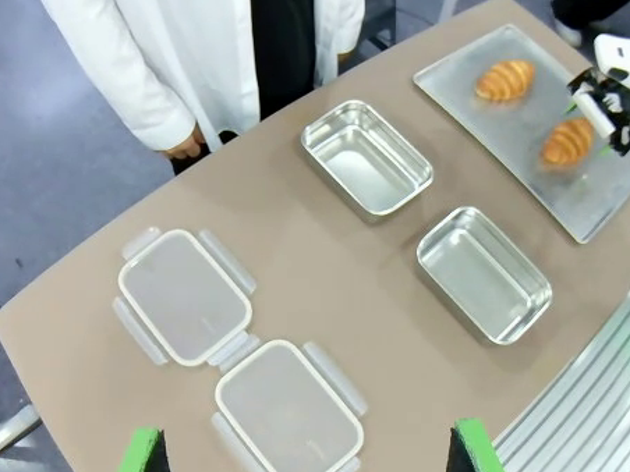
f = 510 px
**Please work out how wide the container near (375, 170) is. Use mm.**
about 182 mm

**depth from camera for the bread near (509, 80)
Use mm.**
about 784 mm

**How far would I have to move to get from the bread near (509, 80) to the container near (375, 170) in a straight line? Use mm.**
about 311 mm

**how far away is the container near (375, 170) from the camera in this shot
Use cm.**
about 76.0 cm

